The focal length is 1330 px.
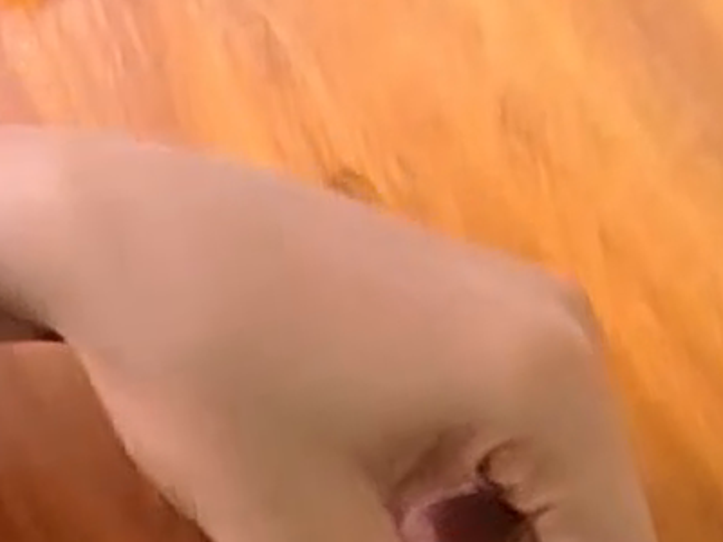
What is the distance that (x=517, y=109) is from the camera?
1.247ft

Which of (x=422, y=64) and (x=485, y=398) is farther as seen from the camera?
(x=422, y=64)

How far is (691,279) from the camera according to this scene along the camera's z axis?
0.338m

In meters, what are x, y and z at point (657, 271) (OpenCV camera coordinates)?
(0.077, 0.000, 0.341)

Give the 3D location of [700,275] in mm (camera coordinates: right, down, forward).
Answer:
(88, 1, 339)

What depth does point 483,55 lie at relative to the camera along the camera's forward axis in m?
0.397

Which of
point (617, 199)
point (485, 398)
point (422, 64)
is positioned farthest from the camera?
point (422, 64)

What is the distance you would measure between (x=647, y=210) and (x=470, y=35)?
0.285 feet

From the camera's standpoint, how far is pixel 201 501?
239mm

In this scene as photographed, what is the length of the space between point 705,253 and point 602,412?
136 millimetres

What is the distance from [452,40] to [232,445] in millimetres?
205

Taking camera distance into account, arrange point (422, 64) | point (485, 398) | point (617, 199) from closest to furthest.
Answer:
point (485, 398)
point (617, 199)
point (422, 64)

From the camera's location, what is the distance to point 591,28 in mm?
410

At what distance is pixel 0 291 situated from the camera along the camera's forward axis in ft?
0.791

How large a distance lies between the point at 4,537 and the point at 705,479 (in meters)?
0.155

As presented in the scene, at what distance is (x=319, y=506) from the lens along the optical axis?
233mm

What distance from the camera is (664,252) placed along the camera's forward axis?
1.132ft

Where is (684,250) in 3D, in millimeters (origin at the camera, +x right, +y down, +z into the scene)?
(85, -5, 346)

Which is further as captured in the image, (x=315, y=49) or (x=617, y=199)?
(x=315, y=49)

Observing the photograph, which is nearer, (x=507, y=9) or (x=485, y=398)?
(x=485, y=398)

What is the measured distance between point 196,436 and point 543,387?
61mm

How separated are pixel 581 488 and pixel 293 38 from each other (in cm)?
21.5

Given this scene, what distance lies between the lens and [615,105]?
385mm
